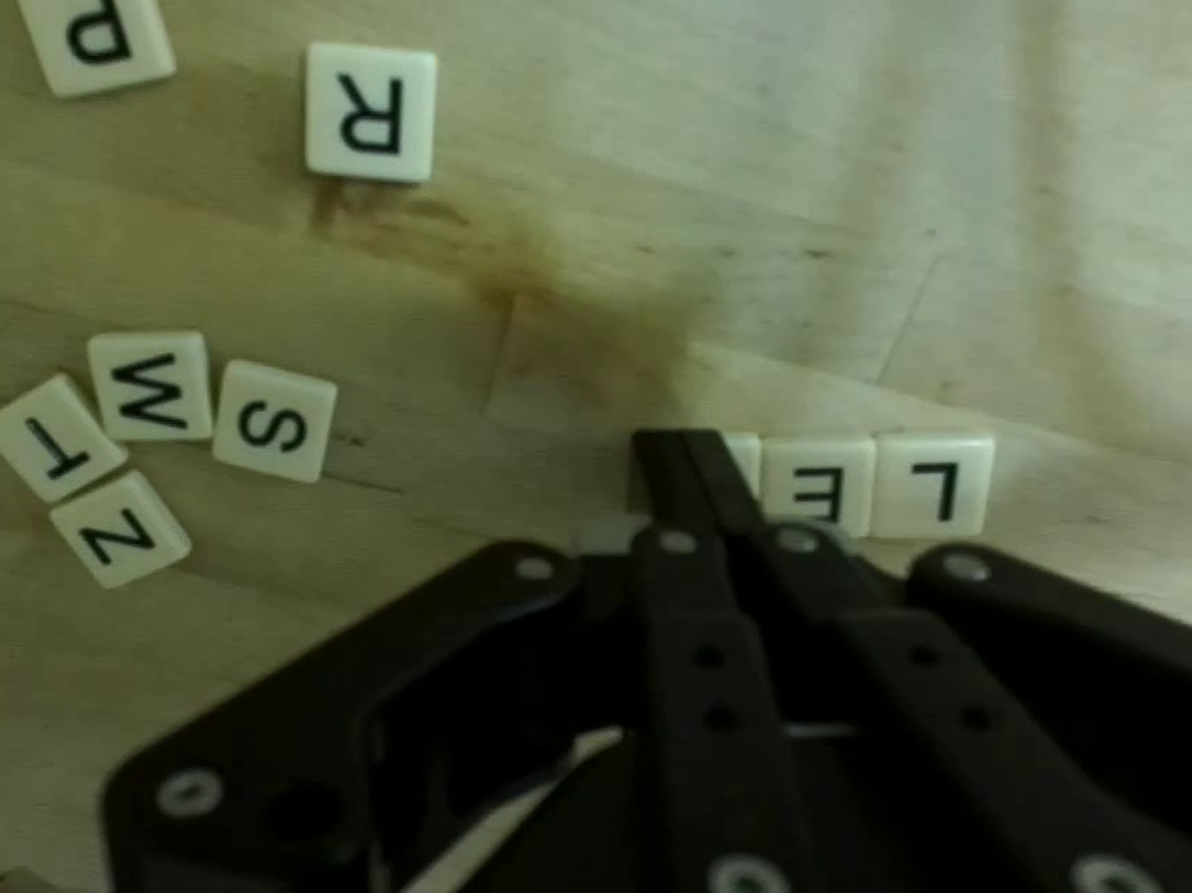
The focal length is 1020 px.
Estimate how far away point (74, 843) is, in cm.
7.8
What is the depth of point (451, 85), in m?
0.15
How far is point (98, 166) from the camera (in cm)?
15.9
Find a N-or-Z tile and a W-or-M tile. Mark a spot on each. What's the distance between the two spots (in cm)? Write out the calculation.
N-or-Z tile: pixel (122, 529), depth ≈ 18.5 cm
W-or-M tile: pixel (150, 385), depth ≈ 17.1 cm
Gap in the image plane ≈ 2.8 cm
Depth gap = 18.5 − 17.1 = 1.4 cm
Straight-line distance = √(gap in the image plane² + depth gap²) = √(2.8² + 1.4²) = 3.1 cm
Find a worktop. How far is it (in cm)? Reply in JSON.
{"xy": [1191, 209], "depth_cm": 15.2}
